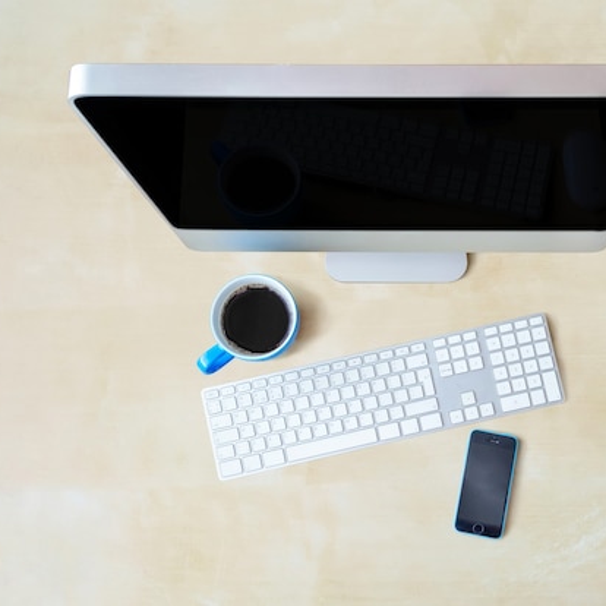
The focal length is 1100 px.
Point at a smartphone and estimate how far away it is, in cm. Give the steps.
Position in the image: (486, 483)
Endpoints: (477, 533), (495, 434)
Apparent span = sqrt((495 - 477)^2 + (533 - 434)^2) = 101 px
Actual span: about 11.9 cm
Distance from the camera = focal length * actual span / apparent span = 1100 * 11.9 / 101 = 129.6 cm
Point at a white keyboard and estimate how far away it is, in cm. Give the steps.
Position in the image: (381, 395)
Endpoints: (211, 436), (554, 357)
Apparent span = sqrt((554 - 211)^2 + (436 - 357)^2) = 352 px
Actual span: about 42.2 cm
Distance from the camera = focal length * actual span / apparent span = 1100 * 42.2 / 352 = 131.9 cm
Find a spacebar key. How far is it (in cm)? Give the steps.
Position in the image: (331, 445)
Endpoints: (287, 455), (375, 434)
Apparent span = sqrt((375 - 287)^2 + (455 - 434)^2) = 90 px
Actual span: about 10.8 cm
Distance from the camera = focal length * actual span / apparent span = 1100 * 10.8 / 90 = 132.0 cm
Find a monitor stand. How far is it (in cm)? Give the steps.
Position in the image: (395, 267)
Endpoints: (327, 267), (464, 267)
Apparent span = 464 - 327 = 137 px
Actual span: about 16.9 cm
Distance from the camera = focal length * actual span / apparent span = 1100 * 16.9 / 137 = 135.7 cm
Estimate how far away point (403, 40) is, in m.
1.430
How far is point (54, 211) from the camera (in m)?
1.390
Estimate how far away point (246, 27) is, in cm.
143.7
